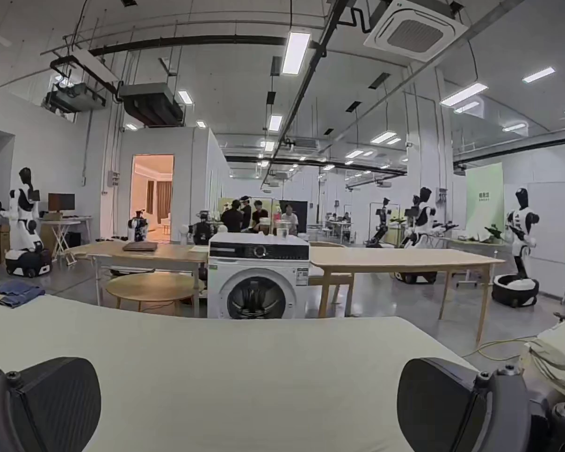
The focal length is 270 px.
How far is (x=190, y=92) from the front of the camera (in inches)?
304.47

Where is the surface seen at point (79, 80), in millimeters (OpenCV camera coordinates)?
(-4315, -3269, 4083)

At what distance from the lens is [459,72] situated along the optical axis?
5516mm

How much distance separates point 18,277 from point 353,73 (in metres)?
8.862

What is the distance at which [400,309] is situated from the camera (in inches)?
111.46

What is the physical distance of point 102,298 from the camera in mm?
1612

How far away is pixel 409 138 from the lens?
644.0 cm

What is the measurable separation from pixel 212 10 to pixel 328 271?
18.069 ft

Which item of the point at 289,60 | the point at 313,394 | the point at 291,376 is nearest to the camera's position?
the point at 313,394

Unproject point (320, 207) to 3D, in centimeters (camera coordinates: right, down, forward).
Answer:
(114.1, -56.9, 798.2)

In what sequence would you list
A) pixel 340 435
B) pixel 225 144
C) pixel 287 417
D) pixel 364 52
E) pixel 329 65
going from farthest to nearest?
pixel 225 144, pixel 329 65, pixel 364 52, pixel 287 417, pixel 340 435

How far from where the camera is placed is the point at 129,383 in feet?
1.668

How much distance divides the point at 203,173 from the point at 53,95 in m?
4.016

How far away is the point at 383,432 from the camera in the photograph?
0.430 metres

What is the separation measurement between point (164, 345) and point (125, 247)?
3.329 ft

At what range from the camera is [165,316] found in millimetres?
983

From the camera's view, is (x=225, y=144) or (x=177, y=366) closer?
(x=177, y=366)

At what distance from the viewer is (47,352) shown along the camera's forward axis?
50.8cm

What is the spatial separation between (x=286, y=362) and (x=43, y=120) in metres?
6.048

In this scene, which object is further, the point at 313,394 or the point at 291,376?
the point at 291,376

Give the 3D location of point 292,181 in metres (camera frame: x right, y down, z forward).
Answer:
(0.319, -1.357, 8.036)

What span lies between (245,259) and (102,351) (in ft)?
3.032

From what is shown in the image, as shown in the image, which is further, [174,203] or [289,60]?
[174,203]
